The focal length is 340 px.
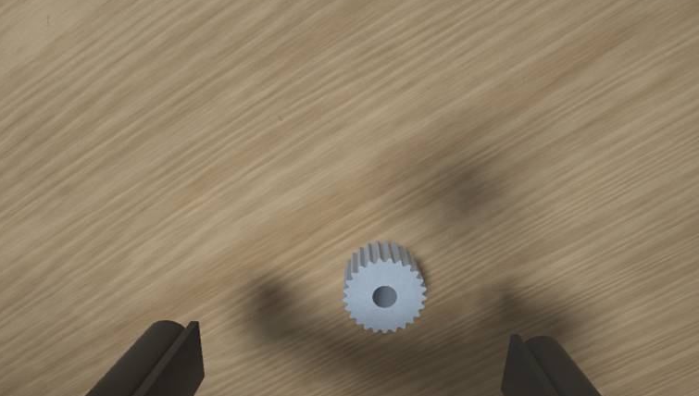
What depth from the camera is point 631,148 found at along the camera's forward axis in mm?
131

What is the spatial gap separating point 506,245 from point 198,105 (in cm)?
13.7

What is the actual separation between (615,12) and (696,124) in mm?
56

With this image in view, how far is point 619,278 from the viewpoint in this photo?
0.478 ft

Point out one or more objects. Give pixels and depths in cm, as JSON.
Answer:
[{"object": "gear", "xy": [384, 299], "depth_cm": 13.6}]

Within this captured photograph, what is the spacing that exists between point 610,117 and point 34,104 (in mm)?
220

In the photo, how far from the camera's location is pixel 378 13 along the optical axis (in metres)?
0.120

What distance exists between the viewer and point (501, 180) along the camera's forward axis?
5.33 inches

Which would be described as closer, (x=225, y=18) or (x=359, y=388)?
(x=225, y=18)

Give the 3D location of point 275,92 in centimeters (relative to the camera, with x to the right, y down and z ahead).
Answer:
(-2.8, -4.0, 12.8)

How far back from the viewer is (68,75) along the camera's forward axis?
128mm

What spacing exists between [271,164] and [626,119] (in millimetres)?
140

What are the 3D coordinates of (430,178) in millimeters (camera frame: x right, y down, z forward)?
(33, -8, 135)

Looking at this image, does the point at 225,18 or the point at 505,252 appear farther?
the point at 505,252

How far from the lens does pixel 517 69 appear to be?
4.89 inches

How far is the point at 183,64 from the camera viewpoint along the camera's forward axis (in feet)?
0.414

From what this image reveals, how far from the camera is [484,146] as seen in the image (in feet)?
0.433
